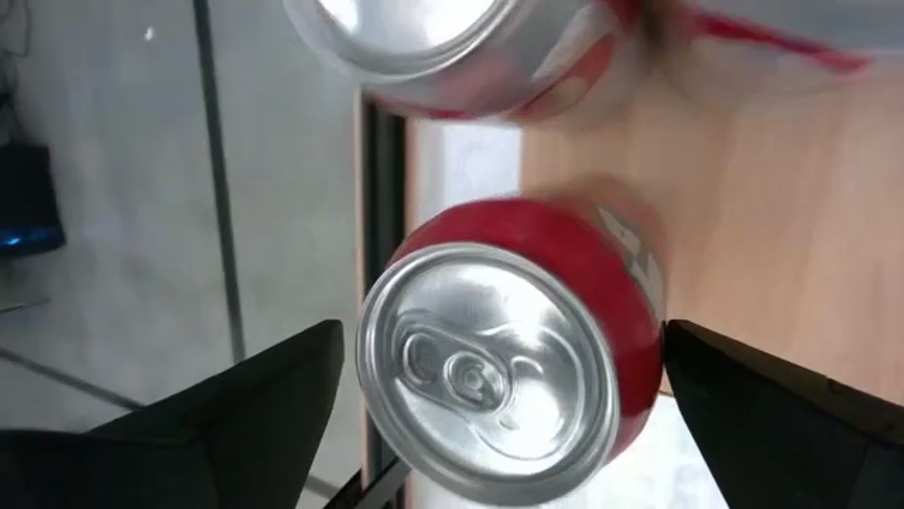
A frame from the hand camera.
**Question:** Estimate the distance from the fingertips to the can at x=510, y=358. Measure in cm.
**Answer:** My estimate: 2.4cm.

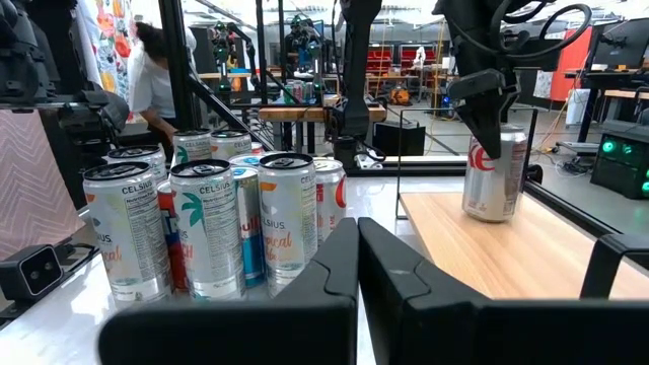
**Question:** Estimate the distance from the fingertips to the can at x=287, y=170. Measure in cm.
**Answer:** My estimate: 20.9cm.

